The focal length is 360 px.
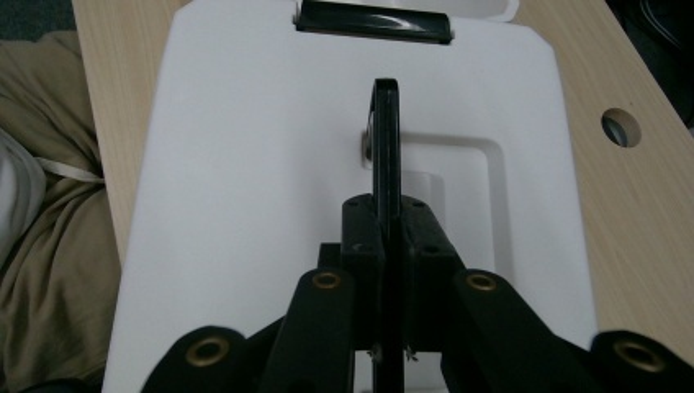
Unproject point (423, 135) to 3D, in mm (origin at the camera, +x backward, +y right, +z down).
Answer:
(-138, 30, -24)

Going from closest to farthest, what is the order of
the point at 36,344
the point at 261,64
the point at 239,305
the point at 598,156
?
the point at 239,305, the point at 261,64, the point at 36,344, the point at 598,156

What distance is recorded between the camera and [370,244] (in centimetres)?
7.8

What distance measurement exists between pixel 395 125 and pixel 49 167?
17.43 inches

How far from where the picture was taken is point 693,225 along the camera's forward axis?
0.370m

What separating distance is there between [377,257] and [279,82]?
87mm

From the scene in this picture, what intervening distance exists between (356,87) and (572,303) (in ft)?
0.353

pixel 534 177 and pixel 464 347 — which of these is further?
pixel 534 177

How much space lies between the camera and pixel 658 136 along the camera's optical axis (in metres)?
0.402

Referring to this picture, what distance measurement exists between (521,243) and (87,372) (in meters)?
0.407

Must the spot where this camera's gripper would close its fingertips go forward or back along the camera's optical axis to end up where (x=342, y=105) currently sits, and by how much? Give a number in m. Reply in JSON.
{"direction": "forward", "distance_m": 0.021}

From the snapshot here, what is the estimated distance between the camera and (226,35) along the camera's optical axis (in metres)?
0.137

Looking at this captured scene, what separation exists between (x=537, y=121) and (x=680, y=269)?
0.341 m

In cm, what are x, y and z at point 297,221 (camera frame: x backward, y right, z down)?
(-11.5, -1.6, 0.8)

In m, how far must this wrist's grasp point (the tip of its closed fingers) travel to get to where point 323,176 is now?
0.024

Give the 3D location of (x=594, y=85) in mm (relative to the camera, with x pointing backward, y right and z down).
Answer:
(-412, 290, -129)

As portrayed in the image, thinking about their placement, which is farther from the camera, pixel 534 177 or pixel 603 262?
pixel 603 262

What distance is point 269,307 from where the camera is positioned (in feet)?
0.342

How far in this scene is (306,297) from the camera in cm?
6.5

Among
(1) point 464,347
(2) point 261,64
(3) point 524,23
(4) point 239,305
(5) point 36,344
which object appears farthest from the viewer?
(3) point 524,23

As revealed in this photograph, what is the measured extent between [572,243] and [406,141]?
7.1 centimetres

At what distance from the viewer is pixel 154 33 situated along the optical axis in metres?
0.346

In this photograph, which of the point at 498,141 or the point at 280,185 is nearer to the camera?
the point at 280,185

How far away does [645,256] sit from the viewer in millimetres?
350

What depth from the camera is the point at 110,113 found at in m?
0.316

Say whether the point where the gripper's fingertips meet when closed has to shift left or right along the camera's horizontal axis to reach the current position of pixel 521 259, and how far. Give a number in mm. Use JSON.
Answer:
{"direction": "right", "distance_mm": 52}

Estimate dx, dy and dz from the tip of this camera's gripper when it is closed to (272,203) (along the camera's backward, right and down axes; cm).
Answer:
(-0.4, -3.3, -0.4)
